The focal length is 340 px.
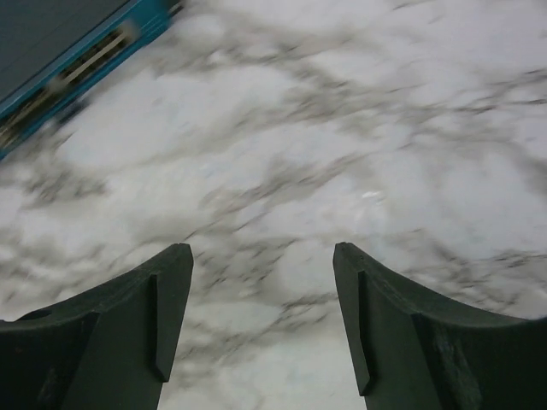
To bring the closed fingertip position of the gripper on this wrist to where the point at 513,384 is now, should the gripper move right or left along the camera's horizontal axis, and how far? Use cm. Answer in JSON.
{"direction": "right", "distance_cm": 3.7}

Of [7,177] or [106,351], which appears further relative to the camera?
[7,177]

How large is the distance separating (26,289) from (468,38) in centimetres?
40.3

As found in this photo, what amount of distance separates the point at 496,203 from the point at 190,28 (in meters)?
0.278

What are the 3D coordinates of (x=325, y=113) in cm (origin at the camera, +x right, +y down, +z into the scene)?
(3.9, -7.3, 26.2)

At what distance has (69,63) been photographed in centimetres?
22.8

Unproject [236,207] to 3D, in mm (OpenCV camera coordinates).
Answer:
(-31, 0, 262)

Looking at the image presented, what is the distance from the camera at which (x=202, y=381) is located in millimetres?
261

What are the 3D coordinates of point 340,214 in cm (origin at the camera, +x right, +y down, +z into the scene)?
(5.0, 0.6, 26.1)

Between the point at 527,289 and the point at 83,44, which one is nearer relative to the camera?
the point at 83,44

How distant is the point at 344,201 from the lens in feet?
0.857

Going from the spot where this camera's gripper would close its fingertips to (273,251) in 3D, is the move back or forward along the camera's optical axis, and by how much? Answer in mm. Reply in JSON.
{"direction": "forward", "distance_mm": 112}

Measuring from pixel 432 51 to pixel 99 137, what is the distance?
0.271 m

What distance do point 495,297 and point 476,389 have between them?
0.255m

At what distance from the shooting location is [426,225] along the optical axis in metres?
0.261

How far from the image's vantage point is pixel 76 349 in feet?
0.204

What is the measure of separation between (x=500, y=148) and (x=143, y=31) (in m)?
0.289

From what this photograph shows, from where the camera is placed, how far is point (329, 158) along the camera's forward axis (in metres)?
0.262

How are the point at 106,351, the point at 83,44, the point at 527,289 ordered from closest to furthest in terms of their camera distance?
the point at 106,351, the point at 83,44, the point at 527,289

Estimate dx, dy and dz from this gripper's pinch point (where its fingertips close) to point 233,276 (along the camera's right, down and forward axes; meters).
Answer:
(-0.027, 0.034, 0.112)

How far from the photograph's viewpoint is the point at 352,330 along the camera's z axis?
0.117 metres

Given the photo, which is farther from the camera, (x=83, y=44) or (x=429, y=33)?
(x=429, y=33)

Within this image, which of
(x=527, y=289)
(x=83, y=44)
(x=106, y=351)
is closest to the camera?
(x=106, y=351)

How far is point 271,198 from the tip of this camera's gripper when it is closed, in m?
0.116

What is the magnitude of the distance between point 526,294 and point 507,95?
0.157 m

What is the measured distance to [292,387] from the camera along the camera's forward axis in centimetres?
26.0

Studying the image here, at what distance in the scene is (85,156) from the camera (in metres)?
0.263
